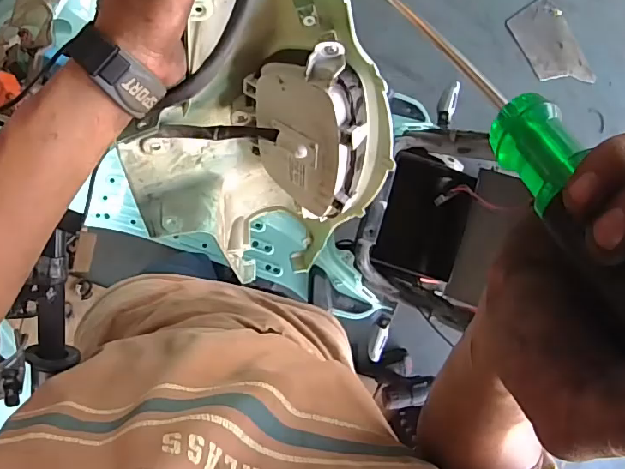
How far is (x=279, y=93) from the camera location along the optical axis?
374 millimetres

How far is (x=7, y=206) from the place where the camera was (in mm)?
252

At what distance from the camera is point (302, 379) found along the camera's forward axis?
0.340m

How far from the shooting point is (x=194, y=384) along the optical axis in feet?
0.976

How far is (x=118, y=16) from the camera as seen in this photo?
0.819 feet

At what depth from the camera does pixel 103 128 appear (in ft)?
0.898
